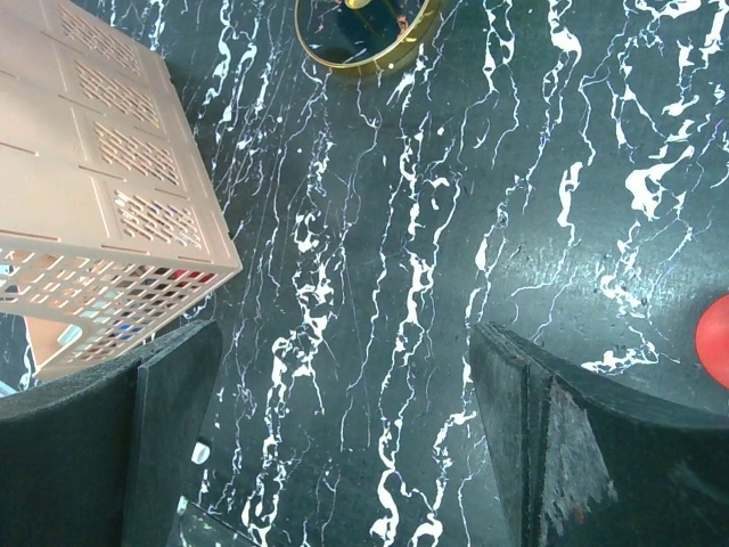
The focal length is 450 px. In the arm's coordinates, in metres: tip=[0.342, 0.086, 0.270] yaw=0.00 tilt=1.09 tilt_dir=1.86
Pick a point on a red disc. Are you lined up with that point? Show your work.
Red disc: at (712, 329)
Going straight down, the gripper lands at: (493, 333)
Gap right in the image ≈ 0.150 m
Gap up in the image ≈ 0.002 m
Image right, in the arm's axes = (cos(yaw), sin(yaw)) = (cos(0.00), sin(0.00)) = (1.000, 0.000)
Image up, in the arm's axes = (-sin(yaw), cos(yaw)) = (0.000, 1.000)
Move = gap right × image right + gap up × image up = 0.150 × (1.000, 0.000) + 0.002 × (0.000, 1.000) = (0.150, 0.002) m
New position = tip + move = (0.342, 0.086) + (0.150, 0.002) = (0.492, 0.088) m
Distance to move = √(0.150² + 0.002²) = 0.150 m
Lined up (within 0.02 m)? 0.150 ≥ 0.02, so no
